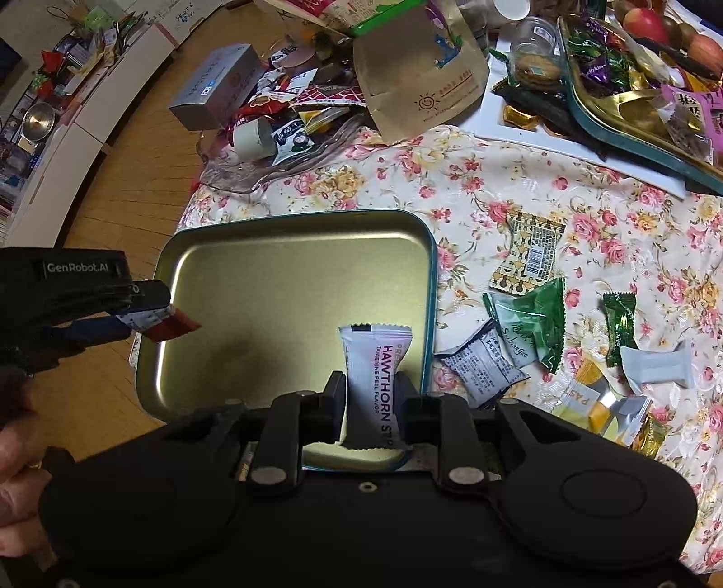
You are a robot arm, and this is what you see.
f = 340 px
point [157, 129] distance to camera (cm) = 105.6
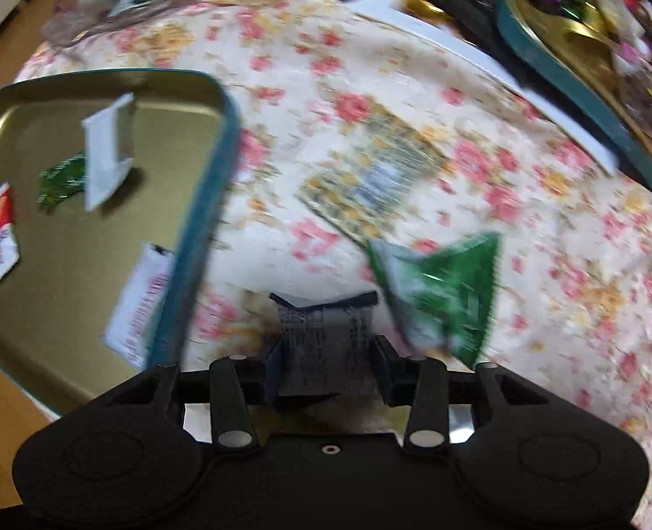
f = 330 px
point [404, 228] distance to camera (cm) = 16.7
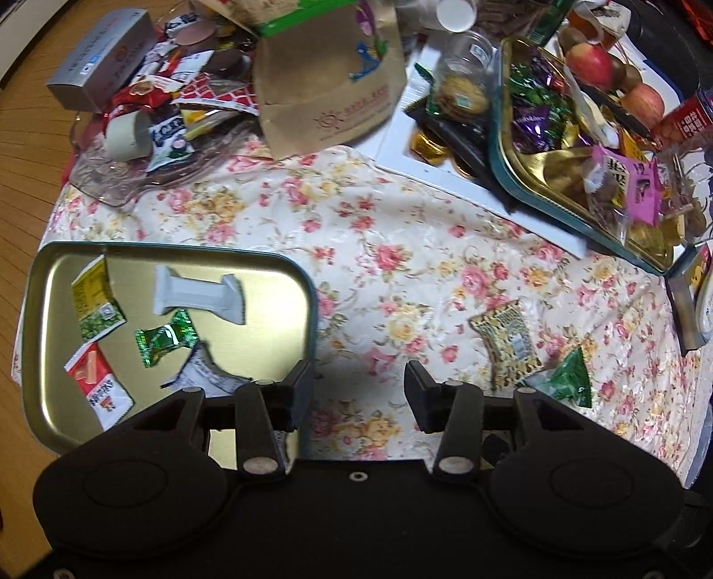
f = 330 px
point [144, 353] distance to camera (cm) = 22.6
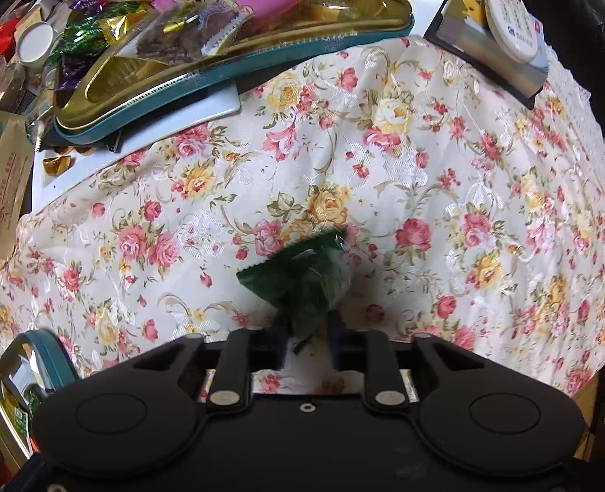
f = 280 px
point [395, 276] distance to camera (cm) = 17.0
